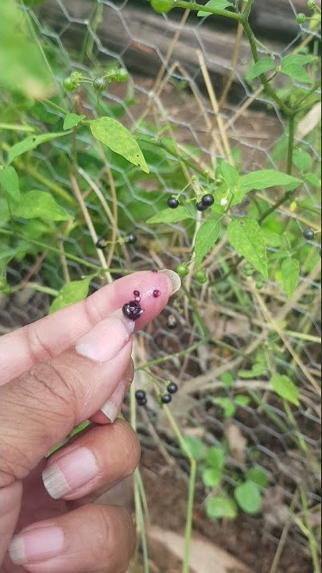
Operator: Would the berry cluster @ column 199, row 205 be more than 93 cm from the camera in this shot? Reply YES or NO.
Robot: NO
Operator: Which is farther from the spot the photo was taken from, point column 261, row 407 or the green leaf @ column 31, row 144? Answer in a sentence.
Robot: I think point column 261, row 407.
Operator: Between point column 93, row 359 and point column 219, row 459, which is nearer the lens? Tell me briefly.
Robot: Should be point column 93, row 359.
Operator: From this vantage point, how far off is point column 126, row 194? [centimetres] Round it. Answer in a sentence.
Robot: That's 65 cm.
